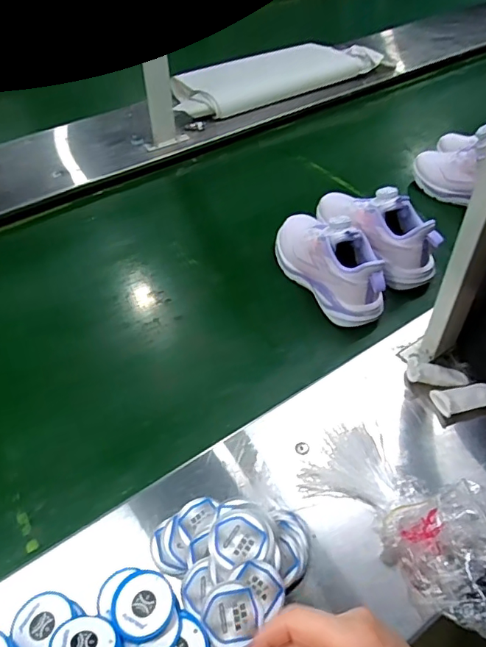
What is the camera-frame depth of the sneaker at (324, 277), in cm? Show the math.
Edge pixels: (288, 217), (382, 313)
Real span parallel to the image plane ≈ 18.6 cm
Span in pixels = √((382 - 288)² + (313 - 217)²) = 134 px
Focal length ≈ 490 px
Depth = focal length · real span / span in pixels = 490 · 18.6 / 134 = 68.0 cm
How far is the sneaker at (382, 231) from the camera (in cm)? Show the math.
Edge pixels: (330, 192), (426, 284)
Real span parallel to the image plane ≈ 19.9 cm
Span in pixels = √((426 - 330)² + (284 - 192)²) = 133 px
Depth = focal length · real span / span in pixels = 490 · 19.9 / 133 = 73.3 cm
